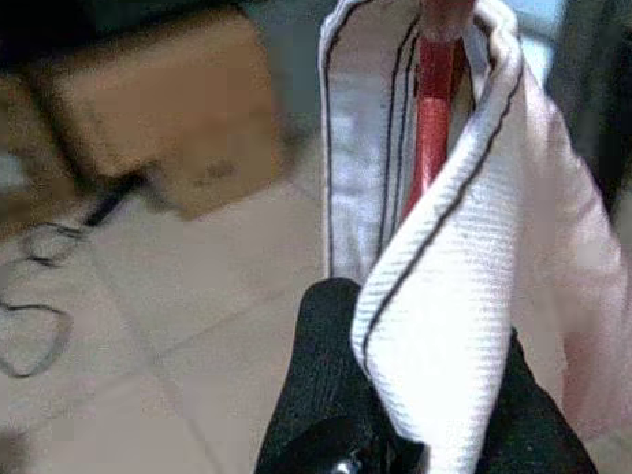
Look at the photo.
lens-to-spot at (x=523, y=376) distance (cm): 6.5
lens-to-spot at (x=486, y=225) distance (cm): 6.0
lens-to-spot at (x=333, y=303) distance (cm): 7.9
